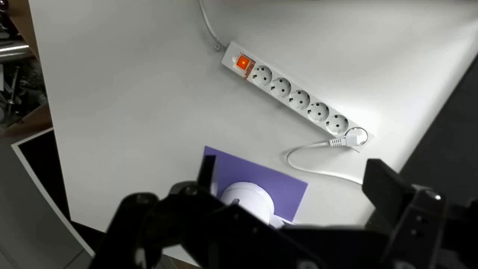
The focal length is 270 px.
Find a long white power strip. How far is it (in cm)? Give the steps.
Location: (290, 92)
Opposite edges: (225, 51), (347, 130)
Apparent span = √((347 - 225)² + (130 - 51)²) = 145 px
True span ≈ 27.8 cm
Distance = focal length × true span / apparent span = 270 × 27.8 / 145 = 51.8 cm
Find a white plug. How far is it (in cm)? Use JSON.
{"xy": [356, 136], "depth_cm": 50.3}
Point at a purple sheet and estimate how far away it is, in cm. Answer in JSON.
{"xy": [276, 182], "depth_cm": 65.0}
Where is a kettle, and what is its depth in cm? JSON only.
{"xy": [249, 198], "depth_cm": 62.2}
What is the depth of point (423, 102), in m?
0.500
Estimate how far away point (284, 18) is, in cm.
50.8
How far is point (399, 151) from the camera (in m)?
0.545
